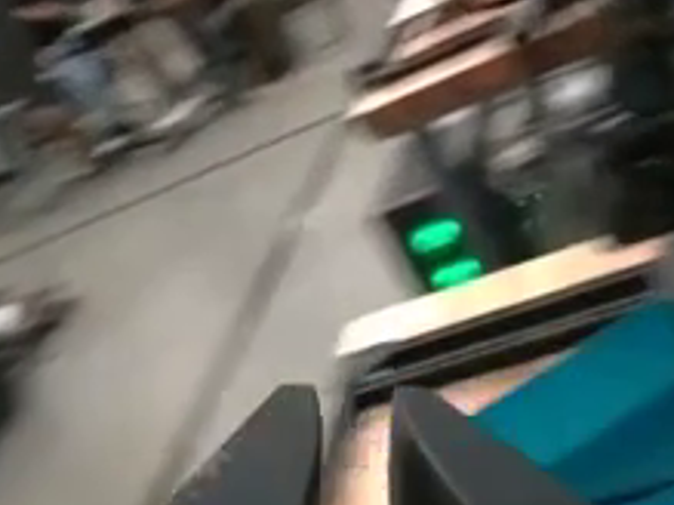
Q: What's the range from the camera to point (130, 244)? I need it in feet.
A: 17.6
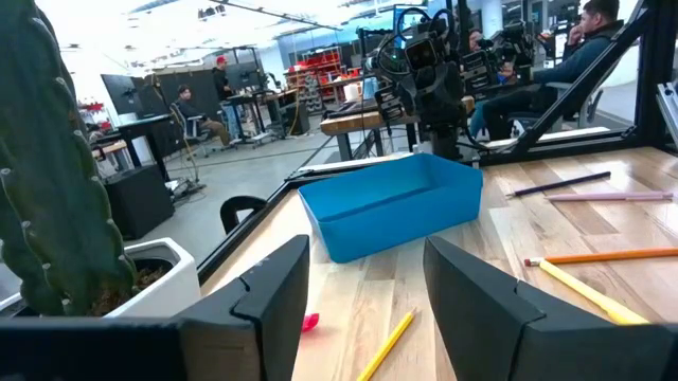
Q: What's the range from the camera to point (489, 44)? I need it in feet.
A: 1.8
